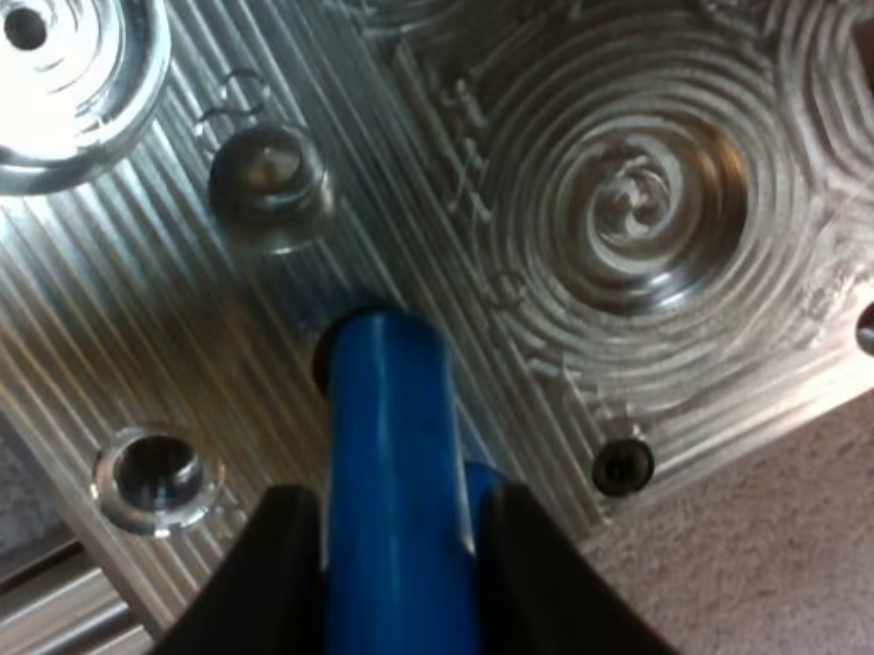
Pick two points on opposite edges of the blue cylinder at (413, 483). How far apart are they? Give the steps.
Actual span: about 1.4 cm
Edges: (332, 483), (463, 483)
Span in pixels = 463 - 332 = 131 px
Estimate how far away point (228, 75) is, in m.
0.140
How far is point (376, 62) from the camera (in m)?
0.142
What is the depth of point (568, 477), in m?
0.166
